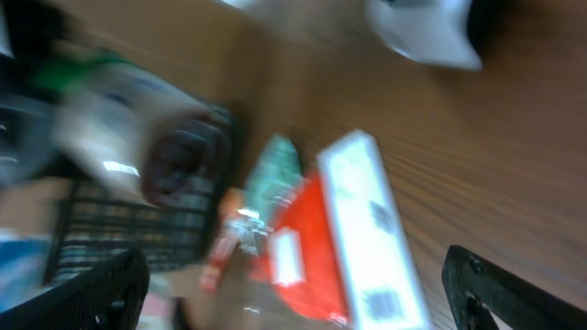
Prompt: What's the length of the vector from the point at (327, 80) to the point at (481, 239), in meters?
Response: 0.273 meters

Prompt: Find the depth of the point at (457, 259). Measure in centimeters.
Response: 8.8 centimeters

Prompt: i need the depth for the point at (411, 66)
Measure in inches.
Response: 11.6 inches

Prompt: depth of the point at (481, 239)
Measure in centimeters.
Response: 21.0 centimeters

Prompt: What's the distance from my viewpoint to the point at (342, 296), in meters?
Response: 0.289 meters

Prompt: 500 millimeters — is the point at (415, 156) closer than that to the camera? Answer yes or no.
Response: yes

